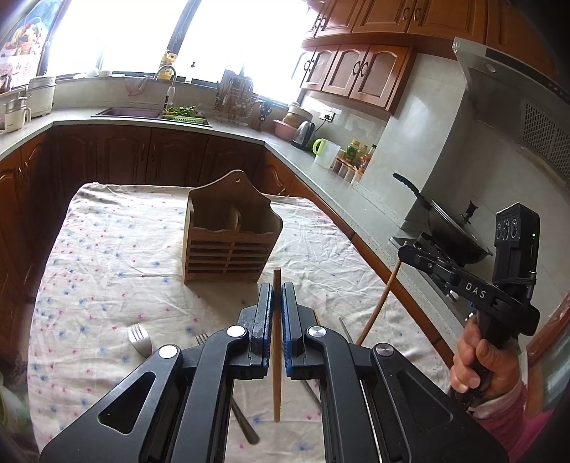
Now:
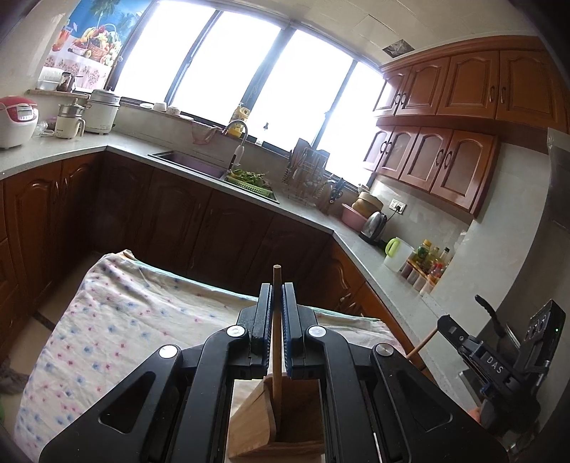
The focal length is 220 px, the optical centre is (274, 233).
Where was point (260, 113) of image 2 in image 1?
[187, 55]
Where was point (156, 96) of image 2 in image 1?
[87, 65]
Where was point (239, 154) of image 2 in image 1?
[171, 94]
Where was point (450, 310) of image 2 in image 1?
[380, 193]
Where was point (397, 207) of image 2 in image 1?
[326, 116]
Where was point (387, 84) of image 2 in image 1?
[311, 11]
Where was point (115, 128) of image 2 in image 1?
[55, 106]
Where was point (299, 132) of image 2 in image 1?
[225, 64]
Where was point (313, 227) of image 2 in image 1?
[245, 141]
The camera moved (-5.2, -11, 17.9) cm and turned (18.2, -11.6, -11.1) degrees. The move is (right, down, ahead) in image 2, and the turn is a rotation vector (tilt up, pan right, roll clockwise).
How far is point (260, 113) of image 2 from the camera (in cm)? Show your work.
Same point in image 1: (187, 55)
Lens distortion: too large to triangulate
Depth ≈ 164.0 cm
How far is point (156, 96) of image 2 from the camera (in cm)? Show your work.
Same point in image 1: (87, 65)
Lens distortion: too large to triangulate
Depth ≈ 144.8 cm
